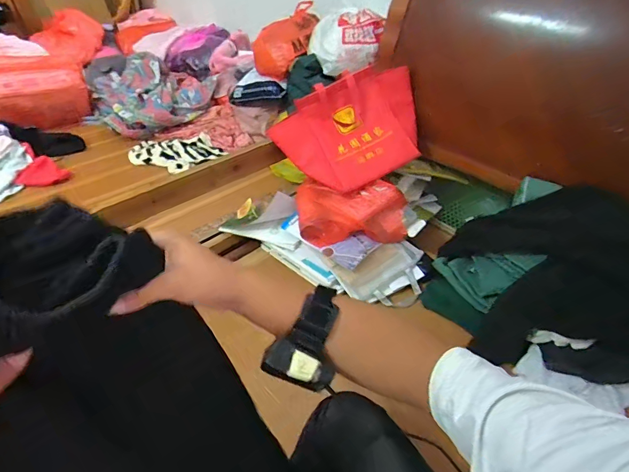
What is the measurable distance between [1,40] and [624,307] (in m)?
2.330

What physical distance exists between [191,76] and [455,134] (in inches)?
46.60

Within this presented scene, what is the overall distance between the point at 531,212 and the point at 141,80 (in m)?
1.525

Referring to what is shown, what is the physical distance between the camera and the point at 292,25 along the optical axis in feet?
3.953

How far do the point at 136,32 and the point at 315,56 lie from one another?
1.248 metres

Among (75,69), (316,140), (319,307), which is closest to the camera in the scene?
(319,307)

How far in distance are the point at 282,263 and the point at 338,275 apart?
0.584ft

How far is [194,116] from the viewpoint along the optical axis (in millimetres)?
1526

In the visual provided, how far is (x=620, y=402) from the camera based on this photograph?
0.749m

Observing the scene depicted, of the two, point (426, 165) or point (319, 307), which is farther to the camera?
point (426, 165)

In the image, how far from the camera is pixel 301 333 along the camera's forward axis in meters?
0.386

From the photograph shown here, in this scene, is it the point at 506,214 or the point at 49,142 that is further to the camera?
the point at 49,142

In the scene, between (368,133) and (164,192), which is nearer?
(164,192)

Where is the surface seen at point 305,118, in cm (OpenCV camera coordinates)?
(-2.6, -32.4, 104.5)

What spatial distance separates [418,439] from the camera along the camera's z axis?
61.8 centimetres

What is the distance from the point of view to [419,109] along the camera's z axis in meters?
1.184

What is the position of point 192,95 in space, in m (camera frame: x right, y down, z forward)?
(-0.504, -0.579, 1.567)

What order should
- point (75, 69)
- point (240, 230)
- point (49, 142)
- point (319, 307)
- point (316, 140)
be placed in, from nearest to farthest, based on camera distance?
point (319, 307)
point (316, 140)
point (240, 230)
point (49, 142)
point (75, 69)

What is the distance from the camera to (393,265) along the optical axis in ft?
3.260

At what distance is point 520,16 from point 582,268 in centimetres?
58.8

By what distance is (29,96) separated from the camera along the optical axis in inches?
54.63

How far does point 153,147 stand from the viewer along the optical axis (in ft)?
4.636

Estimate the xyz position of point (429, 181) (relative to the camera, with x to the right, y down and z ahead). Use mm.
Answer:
(341, -161, 1126)
